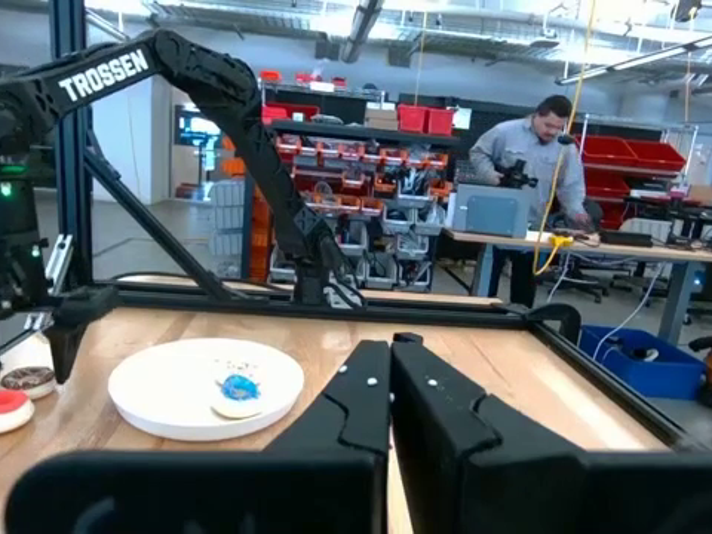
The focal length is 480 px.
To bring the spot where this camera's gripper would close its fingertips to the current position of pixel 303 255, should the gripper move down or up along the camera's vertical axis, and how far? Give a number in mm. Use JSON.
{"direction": "up", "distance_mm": 36}

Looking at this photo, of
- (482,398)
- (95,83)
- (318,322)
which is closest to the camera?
(482,398)

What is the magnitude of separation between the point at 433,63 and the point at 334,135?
2.83 m

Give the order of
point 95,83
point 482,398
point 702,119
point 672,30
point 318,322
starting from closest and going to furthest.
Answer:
point 482,398, point 95,83, point 318,322, point 672,30, point 702,119

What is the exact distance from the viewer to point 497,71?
476.7cm

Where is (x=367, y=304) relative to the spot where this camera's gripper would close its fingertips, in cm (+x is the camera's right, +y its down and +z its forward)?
(1.1, 4.3, 68.1)

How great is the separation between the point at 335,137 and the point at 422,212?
1.880ft

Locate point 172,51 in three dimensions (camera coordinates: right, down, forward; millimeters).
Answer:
(-196, -230, 504)

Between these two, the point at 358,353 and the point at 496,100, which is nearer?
the point at 358,353

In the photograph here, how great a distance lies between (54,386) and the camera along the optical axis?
47.5 cm

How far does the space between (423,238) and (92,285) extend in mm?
1777

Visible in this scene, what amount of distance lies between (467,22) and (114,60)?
4.74m

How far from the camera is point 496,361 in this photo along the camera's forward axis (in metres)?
0.65

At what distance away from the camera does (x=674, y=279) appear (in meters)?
2.69

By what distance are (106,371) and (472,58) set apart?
194.93 inches

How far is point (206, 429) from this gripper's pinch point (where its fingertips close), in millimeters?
349

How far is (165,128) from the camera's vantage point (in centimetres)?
448.2

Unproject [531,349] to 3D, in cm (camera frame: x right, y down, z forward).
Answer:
(25.5, 12.0, 70.8)

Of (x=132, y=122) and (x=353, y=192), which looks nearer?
(x=353, y=192)

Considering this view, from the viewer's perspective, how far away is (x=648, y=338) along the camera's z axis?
8.107ft

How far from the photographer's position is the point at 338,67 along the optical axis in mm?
4754

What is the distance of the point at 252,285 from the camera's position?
85.4 cm

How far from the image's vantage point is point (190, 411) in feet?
1.43

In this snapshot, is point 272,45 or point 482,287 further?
point 272,45

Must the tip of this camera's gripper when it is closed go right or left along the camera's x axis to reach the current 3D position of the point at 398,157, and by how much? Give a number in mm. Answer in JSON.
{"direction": "right", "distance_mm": 199}

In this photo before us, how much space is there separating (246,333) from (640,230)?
2.59 metres

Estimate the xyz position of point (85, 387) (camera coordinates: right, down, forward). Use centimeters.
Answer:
(-28.0, 12.5, 48.3)
